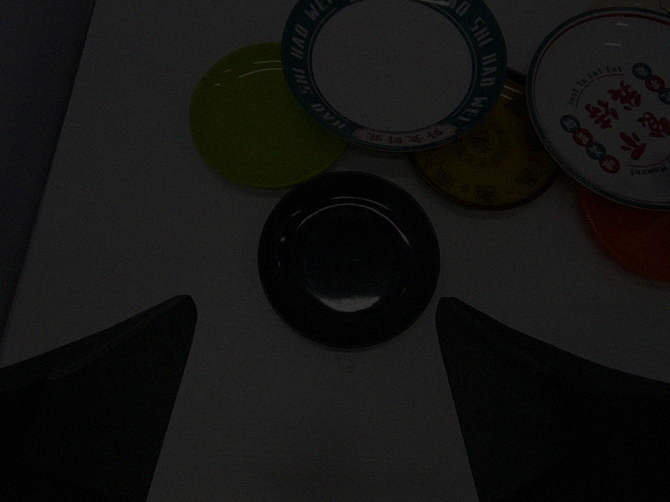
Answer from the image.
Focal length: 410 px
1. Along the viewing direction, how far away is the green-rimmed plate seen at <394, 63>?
The range from the camera to the green-rimmed plate seen at <394, 63> is 374 mm.
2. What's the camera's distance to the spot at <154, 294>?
The distance between the lens and the spot at <154, 294> is 348 mm.
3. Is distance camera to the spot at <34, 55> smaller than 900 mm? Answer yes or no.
yes
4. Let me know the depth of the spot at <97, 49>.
The spot at <97, 49> lies at roughly 408 mm from the camera.
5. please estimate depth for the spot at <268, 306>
The depth at the spot at <268, 306> is 345 mm.
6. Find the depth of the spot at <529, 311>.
The range from the camera to the spot at <529, 311> is 343 mm.
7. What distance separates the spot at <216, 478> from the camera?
The spot at <216, 478> appears at a camera distance of 314 mm.
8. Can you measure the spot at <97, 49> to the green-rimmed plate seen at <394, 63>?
The spot at <97, 49> and the green-rimmed plate seen at <394, 63> are 297 mm apart.
